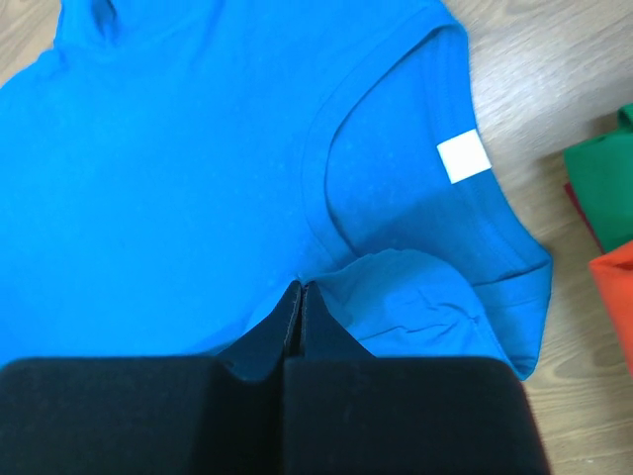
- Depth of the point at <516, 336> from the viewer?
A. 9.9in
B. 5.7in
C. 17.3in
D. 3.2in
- A
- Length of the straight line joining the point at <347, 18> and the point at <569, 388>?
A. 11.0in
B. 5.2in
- A
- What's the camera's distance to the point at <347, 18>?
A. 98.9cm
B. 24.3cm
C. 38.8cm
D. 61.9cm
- B
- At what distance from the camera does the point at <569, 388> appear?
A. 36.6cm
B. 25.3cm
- B
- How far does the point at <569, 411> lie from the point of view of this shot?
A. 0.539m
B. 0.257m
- B
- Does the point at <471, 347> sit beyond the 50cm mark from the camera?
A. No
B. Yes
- A
